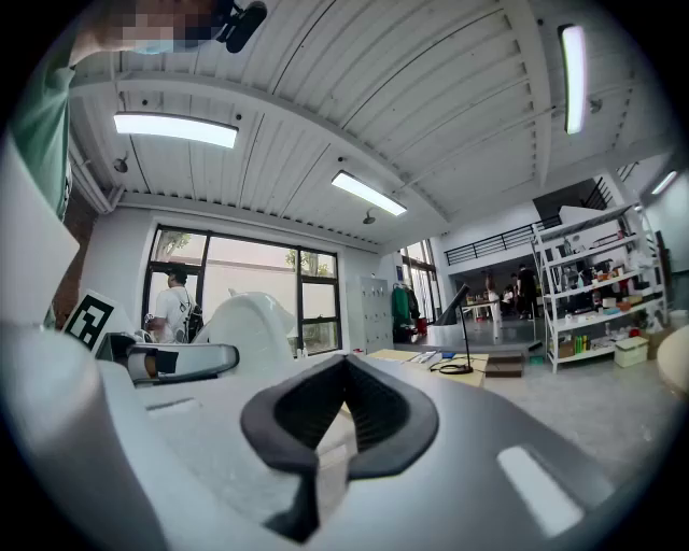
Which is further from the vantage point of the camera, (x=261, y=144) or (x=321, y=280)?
(x=321, y=280)

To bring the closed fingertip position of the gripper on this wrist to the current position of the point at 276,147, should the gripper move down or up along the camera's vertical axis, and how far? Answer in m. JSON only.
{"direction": "up", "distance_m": 1.408}

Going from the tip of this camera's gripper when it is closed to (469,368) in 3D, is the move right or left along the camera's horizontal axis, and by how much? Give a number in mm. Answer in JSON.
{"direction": "right", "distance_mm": 733}

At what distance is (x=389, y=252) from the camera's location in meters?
4.090

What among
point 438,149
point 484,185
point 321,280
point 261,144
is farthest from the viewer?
point 321,280

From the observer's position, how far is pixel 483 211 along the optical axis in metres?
2.351

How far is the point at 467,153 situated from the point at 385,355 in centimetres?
256.8

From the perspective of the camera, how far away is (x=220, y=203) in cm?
203.1

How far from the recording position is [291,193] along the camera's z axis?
213.6 cm

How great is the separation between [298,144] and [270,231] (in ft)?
5.368

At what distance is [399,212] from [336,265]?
1.936 meters

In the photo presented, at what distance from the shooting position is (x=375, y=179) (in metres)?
2.006

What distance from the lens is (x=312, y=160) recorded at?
1.639 m

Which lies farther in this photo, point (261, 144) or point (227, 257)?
point (227, 257)

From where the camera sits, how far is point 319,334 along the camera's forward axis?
3.171m

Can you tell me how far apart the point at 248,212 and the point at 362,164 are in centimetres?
192.9

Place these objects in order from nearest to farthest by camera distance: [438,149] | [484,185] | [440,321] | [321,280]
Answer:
[440,321] → [438,149] → [484,185] → [321,280]

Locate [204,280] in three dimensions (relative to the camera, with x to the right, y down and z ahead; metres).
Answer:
(-2.326, 0.100, 2.123)

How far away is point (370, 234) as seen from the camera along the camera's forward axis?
12.065 feet

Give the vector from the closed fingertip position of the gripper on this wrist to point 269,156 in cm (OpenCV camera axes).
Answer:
(-86.2, -138.0, 137.2)

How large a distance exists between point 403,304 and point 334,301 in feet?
5.692

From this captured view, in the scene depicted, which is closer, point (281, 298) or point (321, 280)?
point (281, 298)

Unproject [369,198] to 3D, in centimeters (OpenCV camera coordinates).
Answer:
(28.2, -93.6, 187.5)

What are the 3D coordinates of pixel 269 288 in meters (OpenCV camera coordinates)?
(-1.435, 0.274, 2.824)

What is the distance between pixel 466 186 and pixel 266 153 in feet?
9.485

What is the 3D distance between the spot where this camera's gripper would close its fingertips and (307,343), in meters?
3.259

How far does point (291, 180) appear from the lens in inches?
74.35
